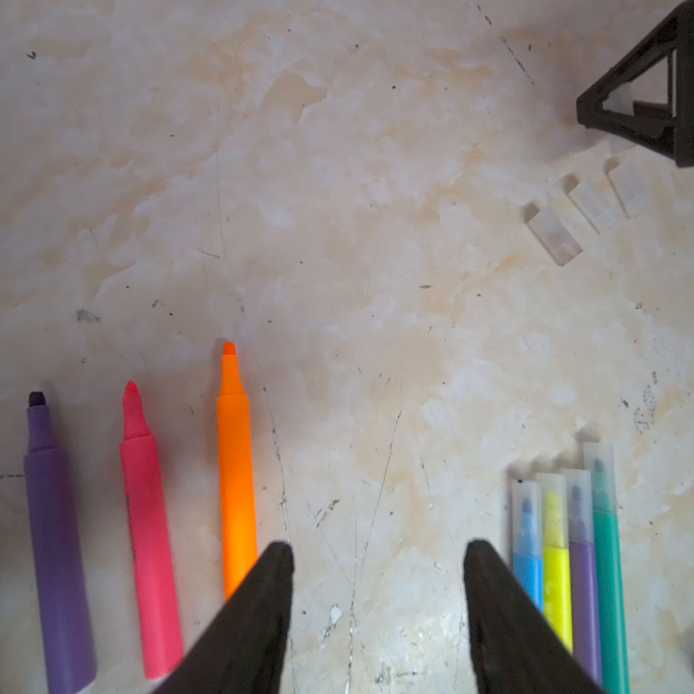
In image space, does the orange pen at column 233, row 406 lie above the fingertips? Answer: yes
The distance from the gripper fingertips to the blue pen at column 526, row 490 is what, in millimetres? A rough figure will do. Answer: about 144 mm
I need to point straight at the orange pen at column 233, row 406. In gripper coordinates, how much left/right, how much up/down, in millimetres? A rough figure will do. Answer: 69 mm left; 24 mm down
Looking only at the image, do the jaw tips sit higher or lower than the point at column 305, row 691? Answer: higher
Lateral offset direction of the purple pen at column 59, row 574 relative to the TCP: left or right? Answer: left
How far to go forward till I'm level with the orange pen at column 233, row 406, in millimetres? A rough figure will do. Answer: about 95 mm
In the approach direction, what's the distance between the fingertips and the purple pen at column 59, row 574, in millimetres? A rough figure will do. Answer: about 43 mm
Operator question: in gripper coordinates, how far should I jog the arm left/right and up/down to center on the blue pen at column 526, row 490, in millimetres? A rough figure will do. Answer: 82 mm right; 74 mm down
